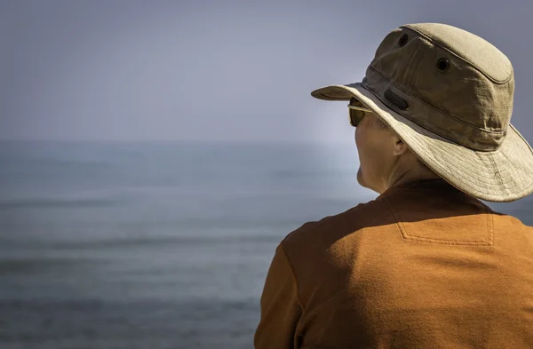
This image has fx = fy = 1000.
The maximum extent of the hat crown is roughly 0.2 m.
